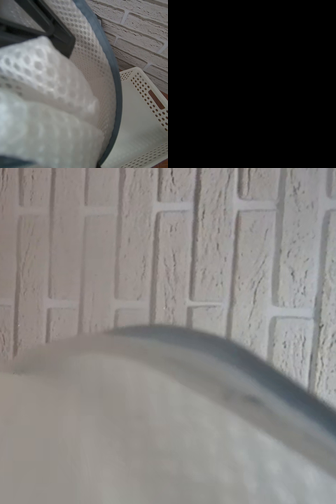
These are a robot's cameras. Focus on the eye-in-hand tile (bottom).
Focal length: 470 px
Q1. What is the depth value of the spot at (199, 283)? Answer in a sentence.
A1. The camera is 64.5 centimeters from the spot at (199, 283).

Q2. What is the true 3D distance from the spot at (161, 214) to the spot at (36, 201)? Tell me briefly.
A2. roughly 16.3 centimeters

Q3. So how far away from us is the spot at (167, 248) in this picture? Answer in a sentence.
A3. I'd estimate 63.8 centimeters.

